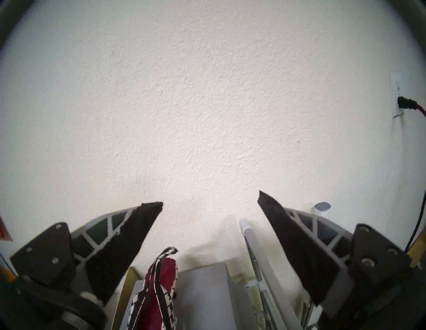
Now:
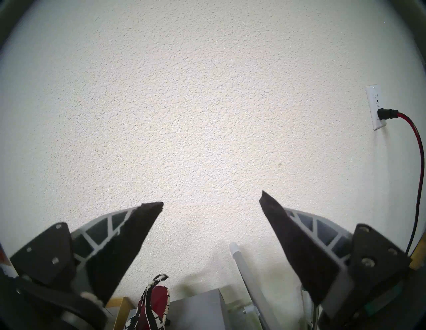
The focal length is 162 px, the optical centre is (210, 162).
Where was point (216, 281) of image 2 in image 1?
[222, 254]
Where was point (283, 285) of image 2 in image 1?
[285, 262]
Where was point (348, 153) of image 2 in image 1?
[366, 137]
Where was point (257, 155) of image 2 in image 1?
[275, 130]
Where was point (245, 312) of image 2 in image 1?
[247, 286]
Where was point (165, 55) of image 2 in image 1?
[180, 14]
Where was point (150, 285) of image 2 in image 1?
[160, 258]
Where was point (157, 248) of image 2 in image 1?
[166, 220]
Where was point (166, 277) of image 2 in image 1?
[176, 250]
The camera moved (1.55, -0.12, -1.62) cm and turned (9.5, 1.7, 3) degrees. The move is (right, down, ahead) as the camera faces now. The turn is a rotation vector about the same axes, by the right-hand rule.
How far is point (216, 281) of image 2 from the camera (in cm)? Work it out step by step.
In image 1: (222, 254)
Lens distortion: too large to triangulate
Depth by eye ≈ 31.9 cm
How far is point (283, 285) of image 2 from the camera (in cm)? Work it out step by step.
In image 1: (285, 262)
Lens distortion: too large to triangulate
Depth by eye ≈ 34.6 cm
